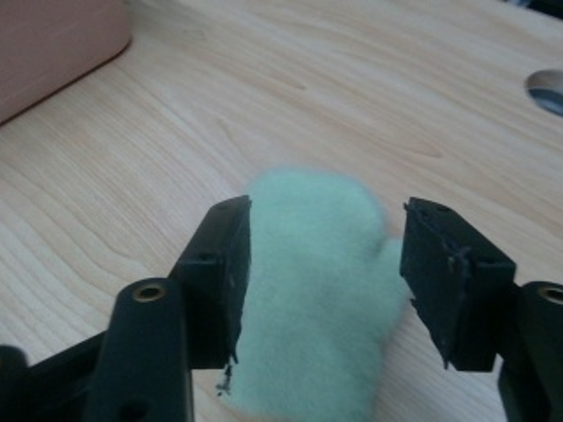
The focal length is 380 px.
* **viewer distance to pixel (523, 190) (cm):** 20.6
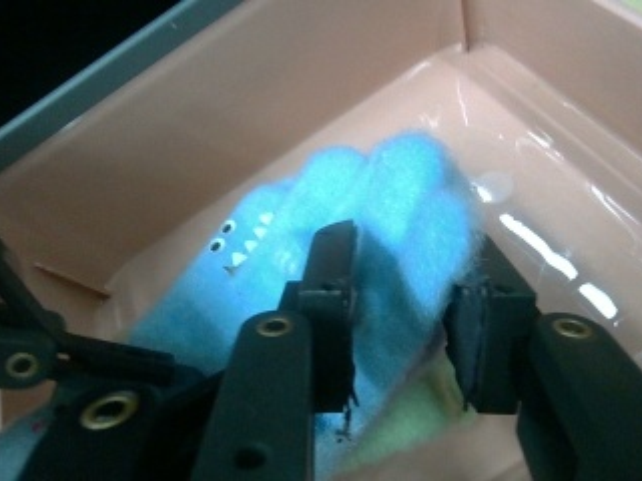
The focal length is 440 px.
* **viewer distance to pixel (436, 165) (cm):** 9.6
